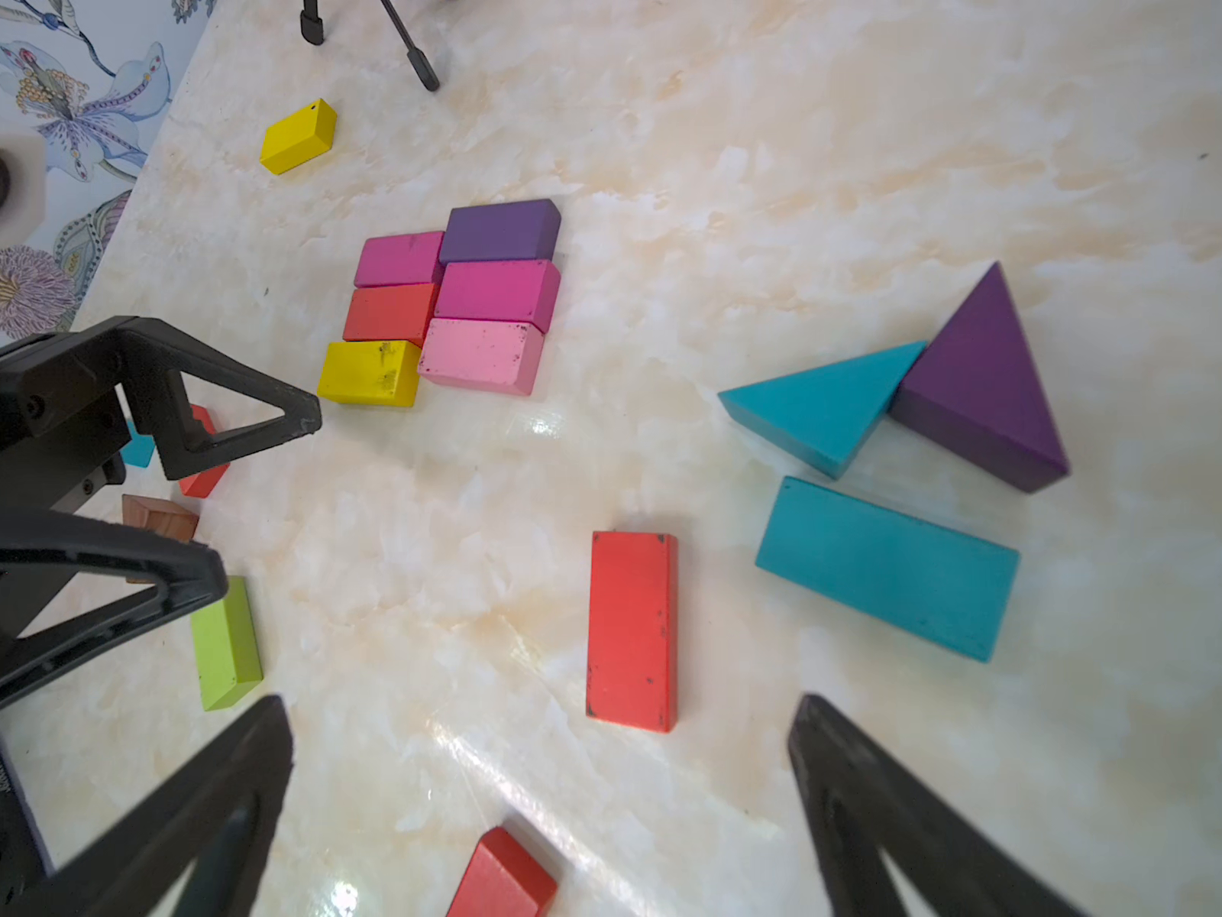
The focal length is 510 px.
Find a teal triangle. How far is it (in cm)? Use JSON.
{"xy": [821, 406], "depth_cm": 15.5}
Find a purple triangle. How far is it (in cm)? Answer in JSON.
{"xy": [980, 388], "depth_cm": 13.8}
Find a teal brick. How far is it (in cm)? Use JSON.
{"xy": [886, 568], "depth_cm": 15.0}
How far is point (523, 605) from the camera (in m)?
0.22
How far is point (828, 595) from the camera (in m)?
0.16
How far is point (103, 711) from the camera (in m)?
0.34
